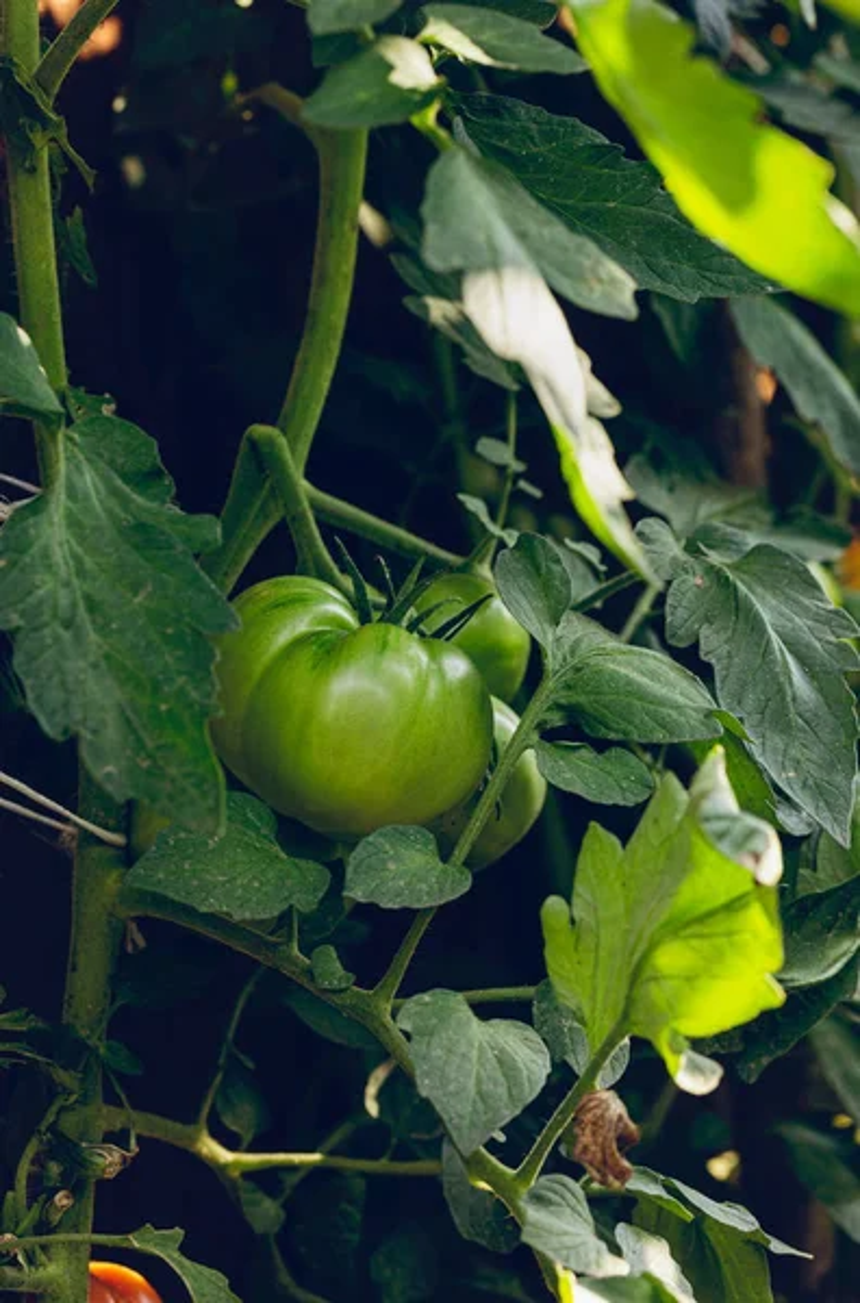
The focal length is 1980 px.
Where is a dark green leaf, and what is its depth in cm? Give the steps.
Position in the image: (604, 198)
Edge pixels: (459, 96), (761, 292)
Apparent size = √((761 - 459)² + (292 - 96)²) = 360 px
Physical size ≈ 10.1 cm
Distance = focal length × physical size / apparent size = 1980 × 10.1 / 360 = 55.5 cm
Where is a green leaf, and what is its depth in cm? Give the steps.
Position in the image: (533, 318)
Edge pixels: (454, 148), (646, 570)
Apparent size = √((646 - 454)² + (570 - 148)²) = 464 px
Physical size ≈ 10.5 cm
Distance = focal length × physical size / apparent size = 1980 × 10.5 / 464 = 44.8 cm
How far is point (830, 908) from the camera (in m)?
0.62
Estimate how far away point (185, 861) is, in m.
0.54
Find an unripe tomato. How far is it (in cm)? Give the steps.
Position in the image: (346, 713)
Edge pixels: (222, 643), (478, 782)
Apparent size = √((478 - 222)² + (782 - 643)²) = 291 px
Physical size ≈ 8.5 cm
Distance = focal length × physical size / apparent size = 1980 × 8.5 / 291 = 57.8 cm
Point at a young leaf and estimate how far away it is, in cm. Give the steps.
Position in the image: (669, 924)
Edge pixels: (622, 1036), (722, 758)
Apparent size = √((722 - 622)² + (1036 - 758)²) = 295 px
Physical size ≈ 7.3 cm
Distance = focal length × physical size / apparent size = 1980 × 7.3 / 295 = 49.0 cm
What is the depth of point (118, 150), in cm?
77.6
